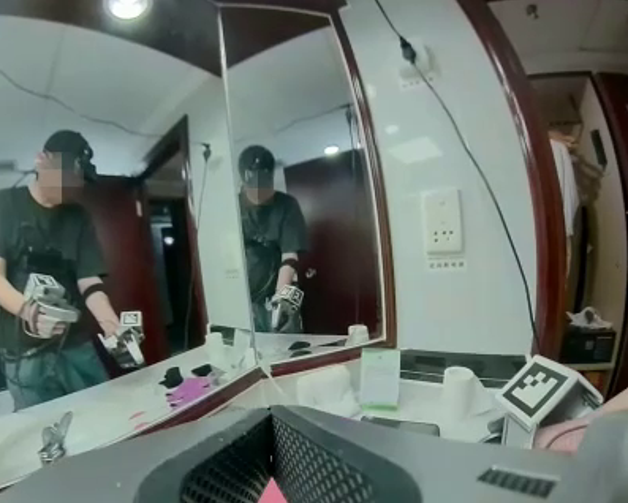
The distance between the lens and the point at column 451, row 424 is 409 millimeters.
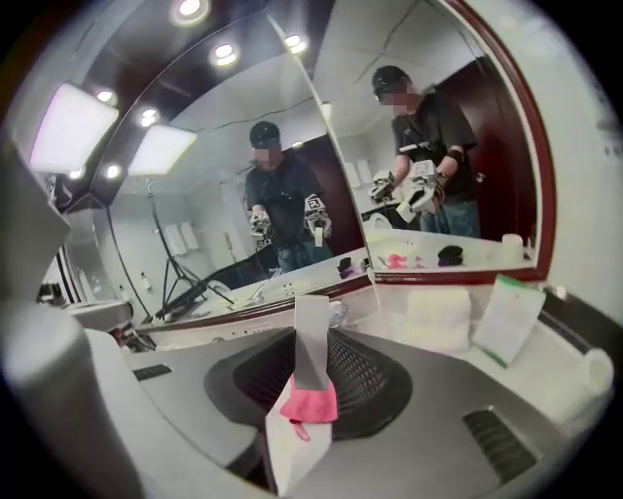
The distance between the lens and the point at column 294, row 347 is 100 millimeters.
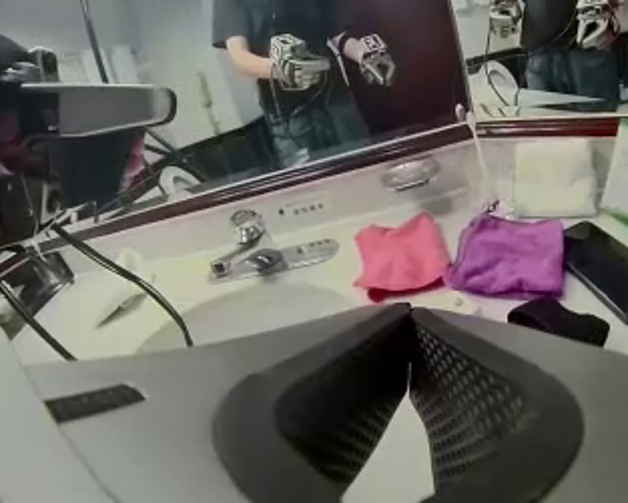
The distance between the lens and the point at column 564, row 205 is 344 millimeters.
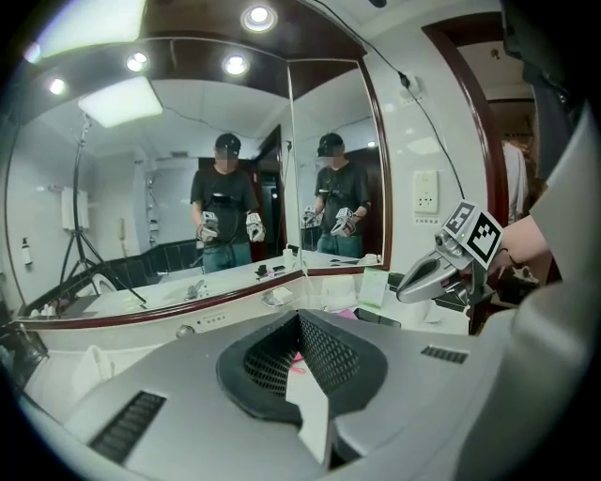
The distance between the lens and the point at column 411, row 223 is 453 millimeters.
